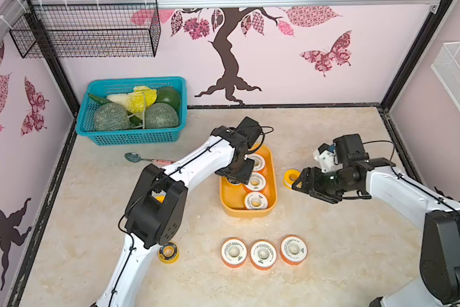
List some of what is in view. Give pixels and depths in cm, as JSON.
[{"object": "yellow white cabbage toy", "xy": [137, 101], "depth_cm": 112.8}, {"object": "dark green avocado", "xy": [164, 94], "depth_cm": 114.9}]
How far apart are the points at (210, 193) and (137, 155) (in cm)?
27.7
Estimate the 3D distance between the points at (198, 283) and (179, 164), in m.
0.387
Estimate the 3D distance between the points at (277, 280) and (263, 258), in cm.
6.1
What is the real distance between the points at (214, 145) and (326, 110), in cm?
69.9
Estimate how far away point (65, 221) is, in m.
0.960
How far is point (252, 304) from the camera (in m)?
0.810
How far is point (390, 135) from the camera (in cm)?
117.0
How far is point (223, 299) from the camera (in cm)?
81.4
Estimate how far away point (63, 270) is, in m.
0.870
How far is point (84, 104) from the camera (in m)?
1.112
